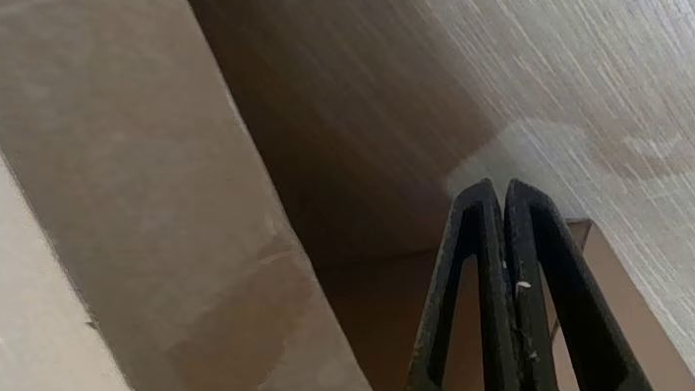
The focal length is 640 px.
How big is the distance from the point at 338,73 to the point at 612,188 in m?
0.103

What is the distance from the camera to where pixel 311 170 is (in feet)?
0.914

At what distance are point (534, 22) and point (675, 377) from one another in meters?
0.154

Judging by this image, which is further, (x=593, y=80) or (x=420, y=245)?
(x=420, y=245)

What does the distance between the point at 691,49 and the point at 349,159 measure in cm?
13.7

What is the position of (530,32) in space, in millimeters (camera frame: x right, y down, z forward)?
(53, -47, 182)

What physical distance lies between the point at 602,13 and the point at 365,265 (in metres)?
0.166

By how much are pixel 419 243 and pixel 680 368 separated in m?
0.119

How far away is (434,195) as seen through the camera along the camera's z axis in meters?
0.250

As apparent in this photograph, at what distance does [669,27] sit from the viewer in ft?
0.524

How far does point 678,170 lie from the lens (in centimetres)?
18.6

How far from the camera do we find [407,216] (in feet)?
0.875

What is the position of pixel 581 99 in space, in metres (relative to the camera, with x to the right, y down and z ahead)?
(0.071, -0.029, 0.187)

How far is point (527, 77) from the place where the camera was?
0.193m

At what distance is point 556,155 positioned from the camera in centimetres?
20.6

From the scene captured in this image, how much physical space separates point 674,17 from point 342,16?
10.3cm

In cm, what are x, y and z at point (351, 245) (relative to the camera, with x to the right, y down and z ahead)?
(0.3, 2.3, 30.2)

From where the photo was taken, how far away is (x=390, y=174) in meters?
0.255

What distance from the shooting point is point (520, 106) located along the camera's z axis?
201 millimetres
